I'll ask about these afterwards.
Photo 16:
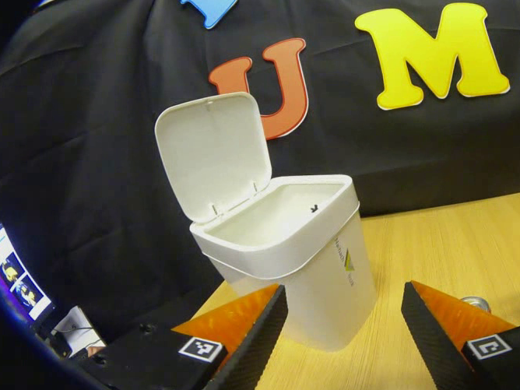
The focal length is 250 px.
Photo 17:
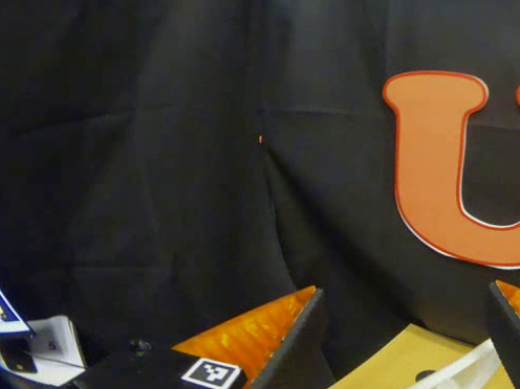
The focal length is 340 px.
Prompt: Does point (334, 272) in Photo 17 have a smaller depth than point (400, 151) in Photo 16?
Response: no

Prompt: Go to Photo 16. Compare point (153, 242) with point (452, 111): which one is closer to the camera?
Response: point (452, 111)

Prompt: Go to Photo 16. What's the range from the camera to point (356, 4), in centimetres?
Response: roughly 40.8 centimeters

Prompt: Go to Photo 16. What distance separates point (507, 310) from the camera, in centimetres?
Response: roughly 19.9 centimeters

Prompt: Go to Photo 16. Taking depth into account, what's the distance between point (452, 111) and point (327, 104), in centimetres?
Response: roughly 30.2 centimeters

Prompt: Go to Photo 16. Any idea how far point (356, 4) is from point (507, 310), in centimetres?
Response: roughly 80.6 centimeters

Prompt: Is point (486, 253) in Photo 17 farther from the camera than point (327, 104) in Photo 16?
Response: no

